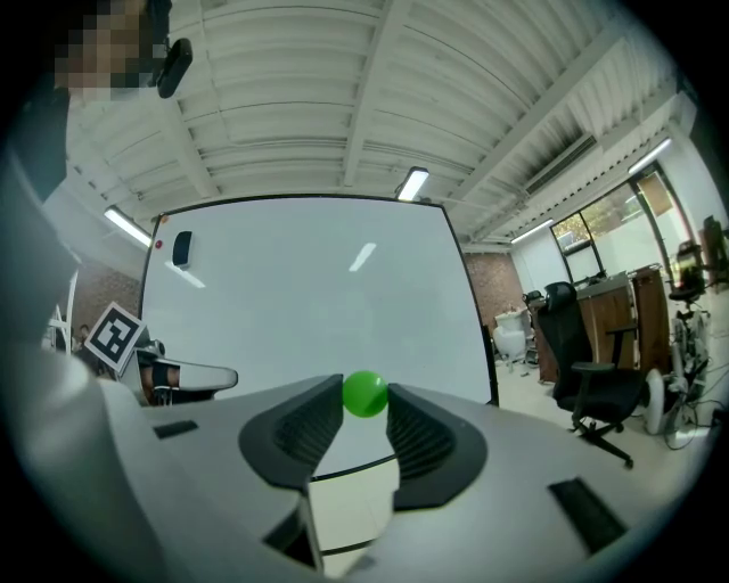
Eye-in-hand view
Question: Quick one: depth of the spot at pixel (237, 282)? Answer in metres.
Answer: 0.432 metres

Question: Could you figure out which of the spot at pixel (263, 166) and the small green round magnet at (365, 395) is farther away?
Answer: the spot at pixel (263, 166)

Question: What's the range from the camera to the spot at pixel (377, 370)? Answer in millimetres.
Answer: 475 millimetres

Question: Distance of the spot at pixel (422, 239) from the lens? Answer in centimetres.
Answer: 65.8 centimetres

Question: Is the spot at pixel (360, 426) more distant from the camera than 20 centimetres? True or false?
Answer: true

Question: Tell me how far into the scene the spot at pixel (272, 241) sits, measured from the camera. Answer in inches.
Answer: 19.4 inches

